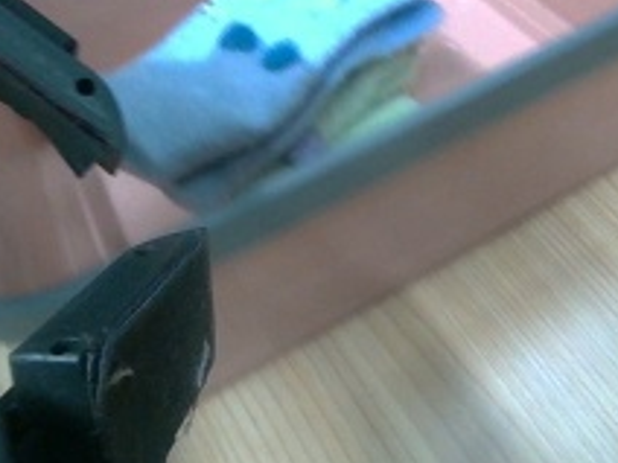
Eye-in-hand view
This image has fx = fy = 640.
Of the point at [441, 446] and the point at [103, 164], is the latter farther from the camera? Write 1 for yes and 0 for no.
0
Of the point at [4, 266] and the point at [7, 181], is the latter farther from the camera? Write 1 for yes and 0 for no.
1
Compute the norm of the vector from the point at [357, 275] to the point at [441, 446]. Use m.
0.061
How much distance separates the camera from the point at [185, 126]? Use m.
0.200
